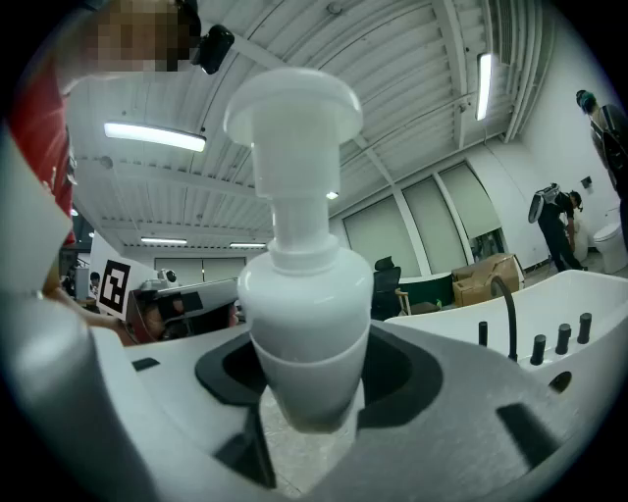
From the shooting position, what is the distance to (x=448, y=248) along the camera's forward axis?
8.101 feet

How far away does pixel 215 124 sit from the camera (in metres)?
1.256

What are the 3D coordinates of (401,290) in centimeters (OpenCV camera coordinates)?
(158.7, 77.4, 242.4)

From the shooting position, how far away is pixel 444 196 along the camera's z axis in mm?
2419

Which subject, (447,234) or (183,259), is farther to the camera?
(183,259)

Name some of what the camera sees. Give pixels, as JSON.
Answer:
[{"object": "white pump bottle", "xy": [299, 284]}]

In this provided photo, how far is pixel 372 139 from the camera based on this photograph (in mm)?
2027

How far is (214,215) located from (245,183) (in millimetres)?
1398

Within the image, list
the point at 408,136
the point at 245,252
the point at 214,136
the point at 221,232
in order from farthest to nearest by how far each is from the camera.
the point at 245,252 > the point at 221,232 > the point at 408,136 > the point at 214,136

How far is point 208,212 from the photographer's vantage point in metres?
3.019

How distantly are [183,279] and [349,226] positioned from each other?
6403 mm

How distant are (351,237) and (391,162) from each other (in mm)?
2203

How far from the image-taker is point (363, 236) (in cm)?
392.2

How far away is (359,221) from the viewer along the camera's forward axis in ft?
13.146

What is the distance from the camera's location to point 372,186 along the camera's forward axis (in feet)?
11.083

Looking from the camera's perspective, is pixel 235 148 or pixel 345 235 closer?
pixel 235 148

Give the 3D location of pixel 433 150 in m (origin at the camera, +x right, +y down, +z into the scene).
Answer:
(2.457, -2.035, 2.248)

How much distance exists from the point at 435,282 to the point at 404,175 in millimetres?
2353
